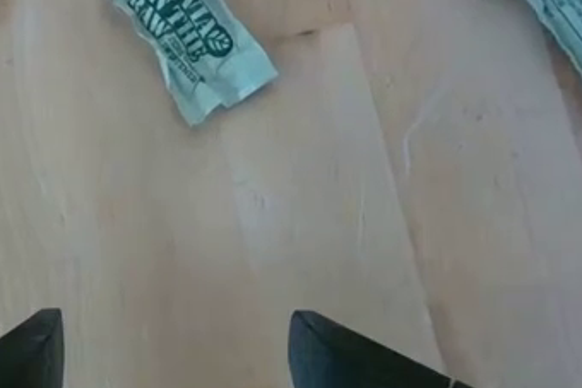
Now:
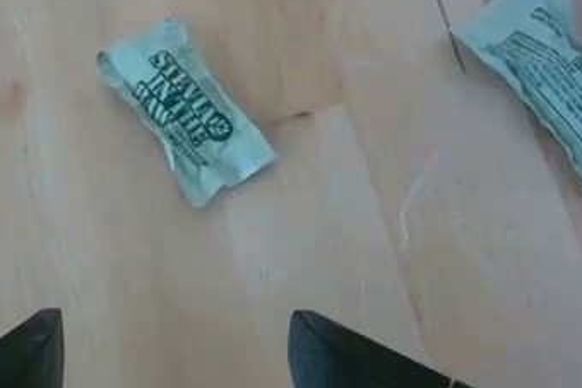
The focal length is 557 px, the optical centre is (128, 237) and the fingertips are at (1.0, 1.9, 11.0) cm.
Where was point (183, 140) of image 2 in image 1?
[180, 53]
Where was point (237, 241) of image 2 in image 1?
[232, 165]
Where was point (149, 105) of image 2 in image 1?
[145, 14]
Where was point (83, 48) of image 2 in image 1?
out of view
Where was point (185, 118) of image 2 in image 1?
[183, 30]
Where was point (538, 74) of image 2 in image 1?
out of view
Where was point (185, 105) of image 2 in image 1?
[184, 15]
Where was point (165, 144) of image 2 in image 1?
[160, 57]
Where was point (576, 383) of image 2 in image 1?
[571, 320]
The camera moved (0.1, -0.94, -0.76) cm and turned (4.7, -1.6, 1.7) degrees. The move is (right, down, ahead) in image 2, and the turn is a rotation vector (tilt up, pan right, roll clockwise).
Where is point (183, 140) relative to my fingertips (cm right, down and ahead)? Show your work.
In image 1: (180, 53)
Lens distortion: small
With the camera's turn undone = (180, 53) rotated by (-4.7, 1.6, -1.7) degrees = (190, 100)
Disparity in y = 100 − 140 = -40 px
Pixels from centre = 100 − 237 = -137 px
Depth = (focal length × move down − pixels from centre × move ahead) / disparity = (557 × (-0.94) − (-137) × (-0.76)) / (-40) = (-523.58 − 104.12) / (-40) = -627.7 / (-40) = 15.7 cm
Right of the camera = (x − centre x) × depth / focal length = (183 − 128) × 15.7 / 557 = 1.6 cm
Down from the camera = (y − centre y) × depth / focal length = (140 − 237) × 15.7 / 557 = -2.7 cm
From the fingertips = (right, down, depth) − fingertips = (1.6, -2.7, 15.7) − (1.0, 1.9, 11.0) = (0.6, -4.6, 4.7) cm
Would the fingertips close on that exact spot? no
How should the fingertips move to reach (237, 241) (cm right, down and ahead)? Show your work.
In image 1: (232, 165)
Lens distortion: small
With the camera's turn undone = (232, 165) rotated by (-4.7, 1.6, -1.7) degrees = (246, 208)
Disparity in y = 208 − 241 = -33 px
Pixels from centre = 208 − 237 = -29 px
Depth = (focal length × move down − pixels from centre × move ahead) / disparity = (557 × (-0.94) − (-29) × (-0.76)) / (-33) = (-523.58 − 22.04) / (-33) = -545.62 / (-33) = 16.5 cm
Right of the camera = (x − centre x) × depth / focal length = (237 − 128) × 16.5 / 557 = 3.2 cm
Down from the camera = (y − centre y) × depth / focal length = (241 − 237) × 16.5 / 557 = 0.1 cm
From the fingertips = (right, down, depth) − fingertips = (3.2, 0.1, 16.5) − (1.0, 1.9, 11.0) = (2.2, -1.8, 5.5) cm
Would the fingertips close on that exact spot? no
